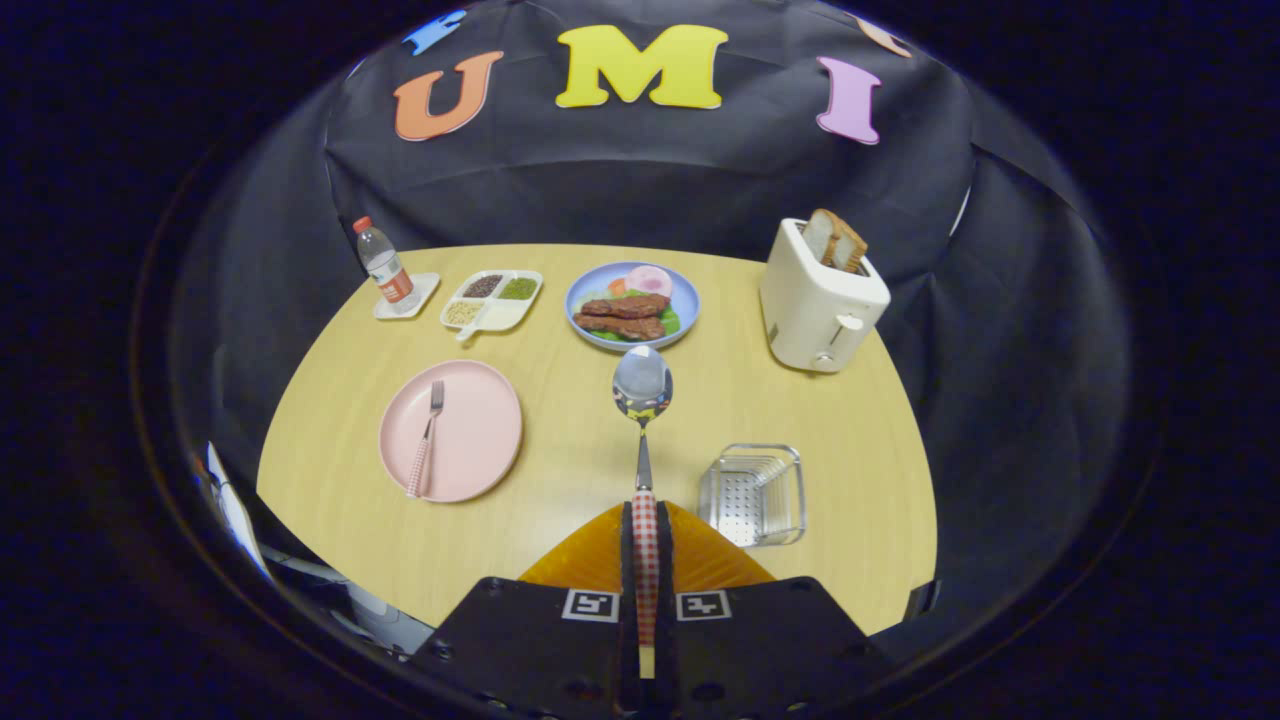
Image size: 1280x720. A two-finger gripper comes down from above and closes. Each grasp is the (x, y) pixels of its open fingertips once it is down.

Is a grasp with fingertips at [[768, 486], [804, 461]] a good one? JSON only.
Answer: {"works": true}

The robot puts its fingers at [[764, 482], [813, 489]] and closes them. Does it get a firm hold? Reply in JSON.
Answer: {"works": true}

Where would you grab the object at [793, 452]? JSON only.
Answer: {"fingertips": [[770, 491], [797, 447]]}

